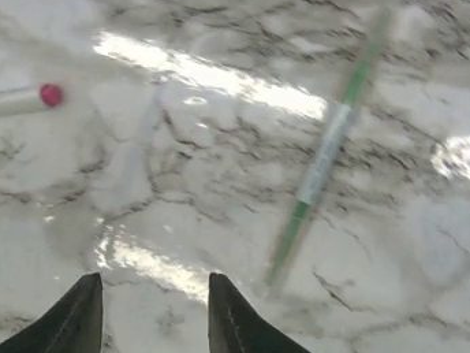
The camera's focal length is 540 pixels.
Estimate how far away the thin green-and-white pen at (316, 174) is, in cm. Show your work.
Actual size ≈ 14.2 cm
Endpoints: (268, 285), (390, 8)
Apparent size = √((390 − 268)² + (285 − 8)²) = 303 px
Distance from the camera = focal length × actual size ÷ apparent size = 540 × 14.2 ÷ 303 = 25.3 cm
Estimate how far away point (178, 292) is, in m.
0.287
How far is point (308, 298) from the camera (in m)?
0.265
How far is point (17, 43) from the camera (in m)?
0.308
